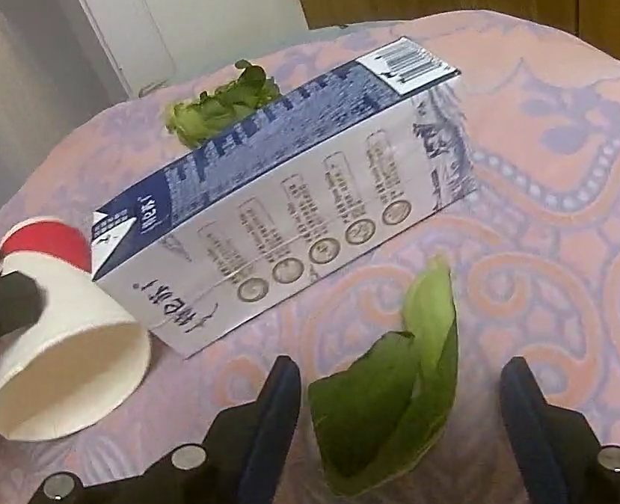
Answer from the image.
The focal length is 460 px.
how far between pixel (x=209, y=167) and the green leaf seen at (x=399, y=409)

9.4 cm.

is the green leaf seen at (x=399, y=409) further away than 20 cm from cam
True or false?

False.

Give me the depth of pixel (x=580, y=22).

27.8 cm.

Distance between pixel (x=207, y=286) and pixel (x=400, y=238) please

7.2 cm.

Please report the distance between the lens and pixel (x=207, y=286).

15.2 cm.

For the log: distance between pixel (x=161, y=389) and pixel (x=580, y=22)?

36.6 cm.

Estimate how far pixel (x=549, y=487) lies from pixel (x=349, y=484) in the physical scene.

5.3 cm.

